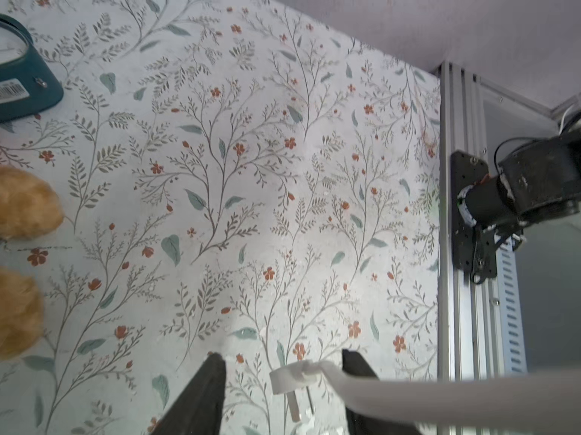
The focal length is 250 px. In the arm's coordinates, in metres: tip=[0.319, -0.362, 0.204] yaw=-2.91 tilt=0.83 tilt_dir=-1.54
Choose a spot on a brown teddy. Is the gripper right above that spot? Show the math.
Brown teddy: pixel (3, 203)
Spot straight below the gripper: (252, 334)
Gap right in the picture ≈ -0.218 m
Gap up in the picture ≈ 0.102 m
Picture right, in the arm's axes = (cos(yaw), sin(yaw)) = (cos(-2.91), sin(-2.91)) = (-0.973, -0.230)
Picture up, in the arm's axes = (-sin(yaw), cos(yaw)) = (0.230, -0.973)
Move = gap right · picture right + gap up · picture up = -0.218 · (-0.973, -0.230) + 0.102 · (0.230, -0.973) = (0.236, -0.049) m
Goal = tip + move = (0.319, -0.362) + (0.236, -0.049) = (0.555, -0.411) m
Distance to move = √(0.236² + (-0.049)²) = 0.241 m
Lined up (within 0.02 m)? 0.241 ≥ 0.02, so no
